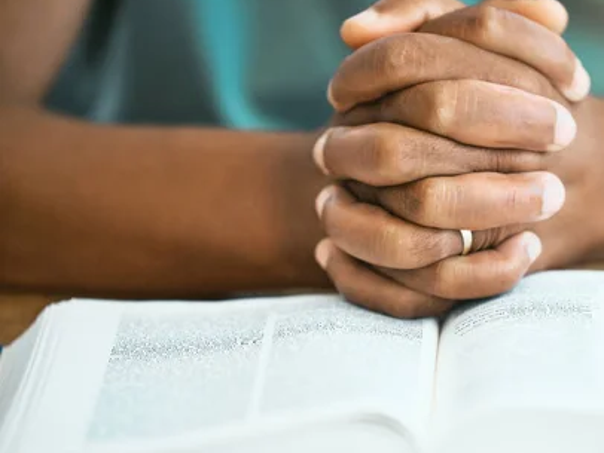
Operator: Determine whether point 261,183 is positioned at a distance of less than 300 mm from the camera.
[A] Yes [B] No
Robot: B
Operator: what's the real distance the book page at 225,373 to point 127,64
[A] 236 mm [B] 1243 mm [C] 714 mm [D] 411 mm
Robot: A
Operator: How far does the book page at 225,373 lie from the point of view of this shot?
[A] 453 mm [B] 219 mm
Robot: A
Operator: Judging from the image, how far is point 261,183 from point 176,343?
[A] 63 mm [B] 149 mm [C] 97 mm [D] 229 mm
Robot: C
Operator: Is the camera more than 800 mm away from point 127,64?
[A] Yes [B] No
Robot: B
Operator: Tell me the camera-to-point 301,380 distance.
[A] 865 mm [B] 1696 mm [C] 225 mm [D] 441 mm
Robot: D
